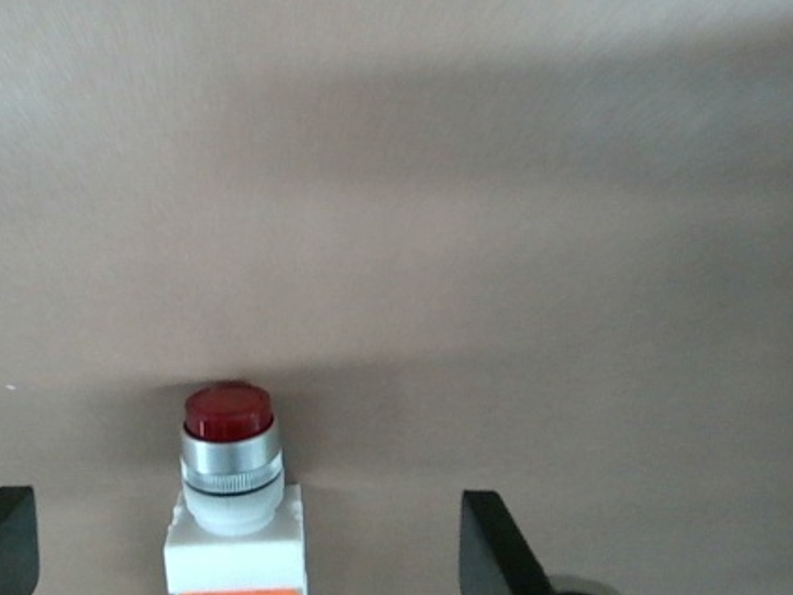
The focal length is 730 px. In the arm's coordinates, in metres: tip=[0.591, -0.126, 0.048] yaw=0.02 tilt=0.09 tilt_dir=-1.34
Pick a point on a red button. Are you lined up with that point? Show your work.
Red button: at (234, 521)
Where the gripper would land: (252, 486)
Gap right in the picture: about -0.005 m
Gap up in the picture: about -0.010 m
Picture right, in the arm's axes = (cos(yaw), sin(yaw)) = (cos(0.02), sin(0.02)) = (1.000, 0.020)
Picture up, in the arm's axes = (-sin(yaw), cos(yaw)) = (-0.020, 1.000)
Move = gap right * picture right + gap up * picture up = -0.005 * (1.000, 0.020) + (-0.010) * (-0.020, 1.000) = (-0.005, -0.010) m
Target = tip + move = (0.591, -0.126) + (-0.005, -0.010) = (0.586, -0.136) m
Length of the move = sqrt((-0.005)^2 + (-0.010)^2) = 0.011 m
Lined up (within 0.02 m)? 0.011 < 0.02, so yes
